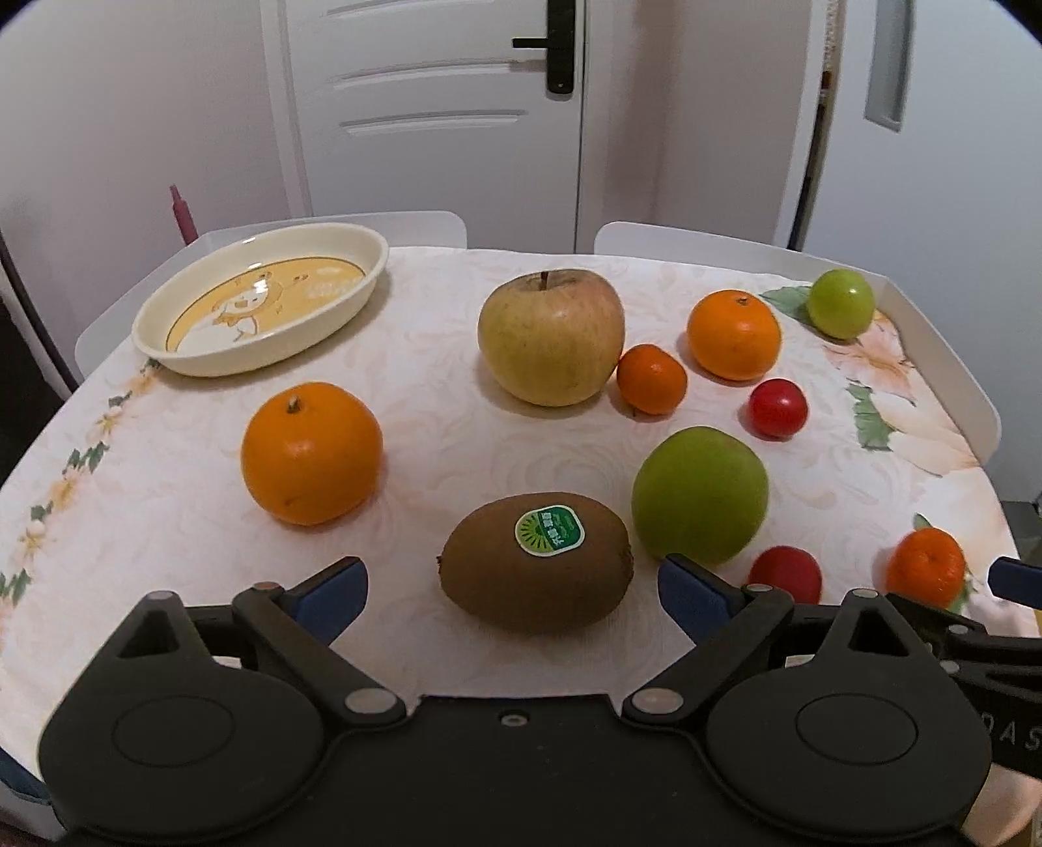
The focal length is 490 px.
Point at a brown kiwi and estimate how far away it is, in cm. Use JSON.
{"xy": [519, 574], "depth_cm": 14.2}
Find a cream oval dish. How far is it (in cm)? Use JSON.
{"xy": [266, 295], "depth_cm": 32.7}
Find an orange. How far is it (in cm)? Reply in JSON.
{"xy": [312, 445], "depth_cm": 16.6}
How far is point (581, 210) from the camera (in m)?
1.120
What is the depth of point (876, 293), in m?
0.323
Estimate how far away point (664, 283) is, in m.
0.341
